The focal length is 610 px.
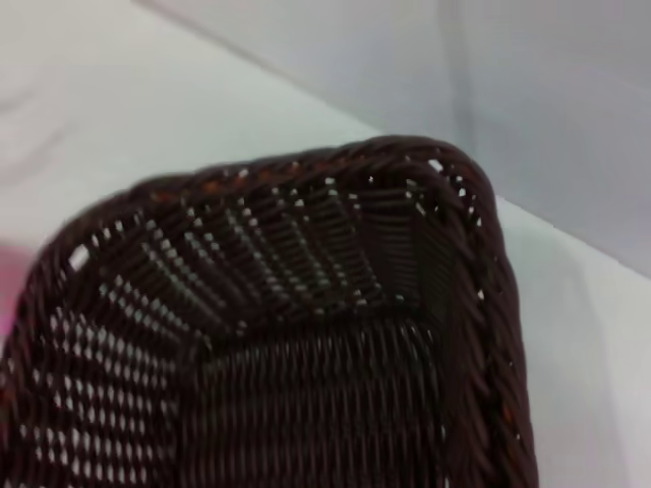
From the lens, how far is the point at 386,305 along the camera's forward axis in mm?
376

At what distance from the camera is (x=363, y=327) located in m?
0.374

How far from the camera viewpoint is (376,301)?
1.236 ft
